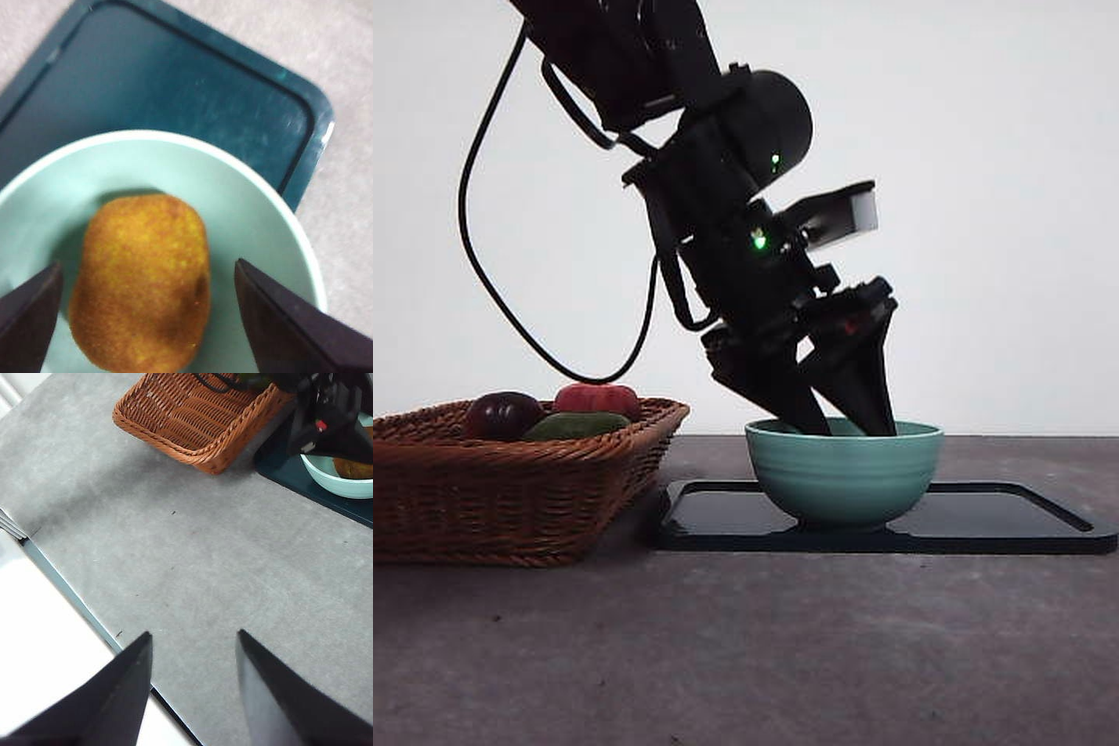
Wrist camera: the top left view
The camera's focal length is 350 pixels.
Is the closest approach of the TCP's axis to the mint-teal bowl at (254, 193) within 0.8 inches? no
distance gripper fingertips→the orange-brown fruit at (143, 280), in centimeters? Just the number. 0.7
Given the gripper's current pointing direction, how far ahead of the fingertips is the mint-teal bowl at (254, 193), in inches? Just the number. 0.7
